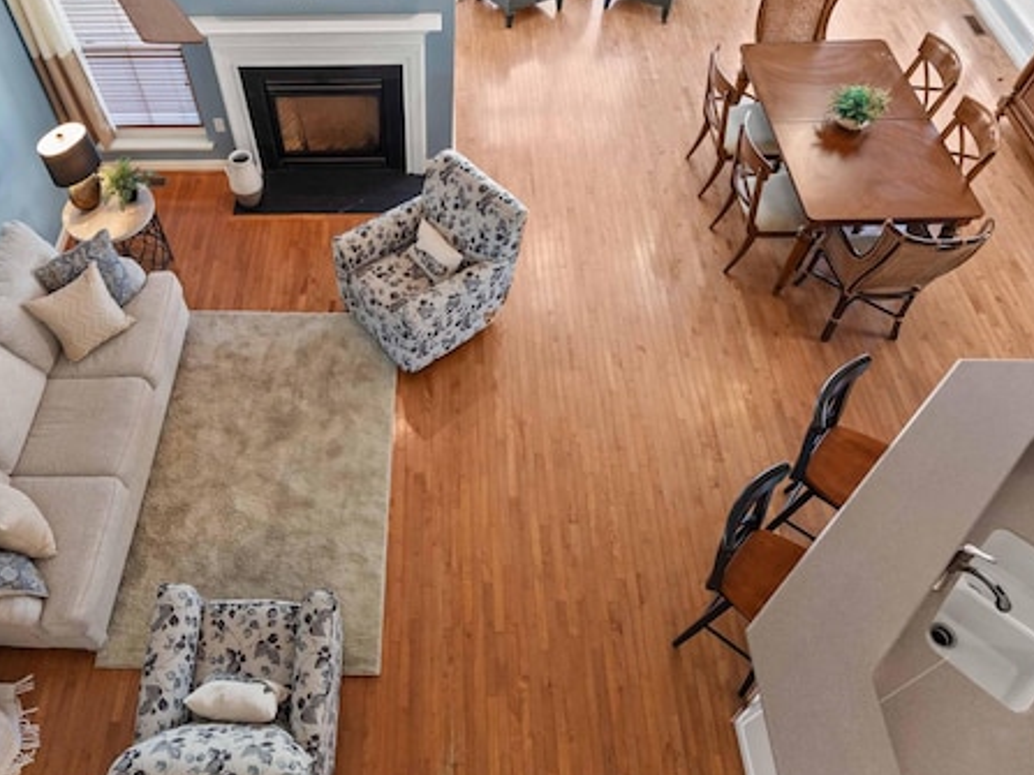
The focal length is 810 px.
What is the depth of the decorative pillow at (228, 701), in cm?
300.8
